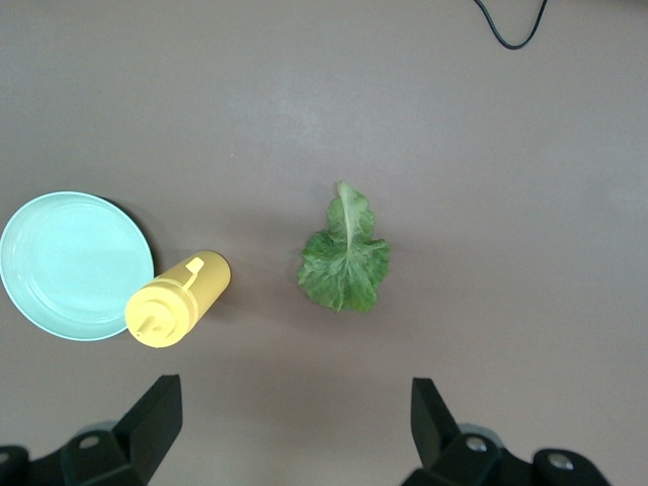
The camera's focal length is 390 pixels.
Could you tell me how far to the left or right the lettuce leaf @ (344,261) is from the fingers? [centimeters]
3.8 cm right

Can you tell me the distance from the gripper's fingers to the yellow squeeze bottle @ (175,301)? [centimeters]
about 23.9 cm

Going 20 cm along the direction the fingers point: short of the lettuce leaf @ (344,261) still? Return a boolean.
true

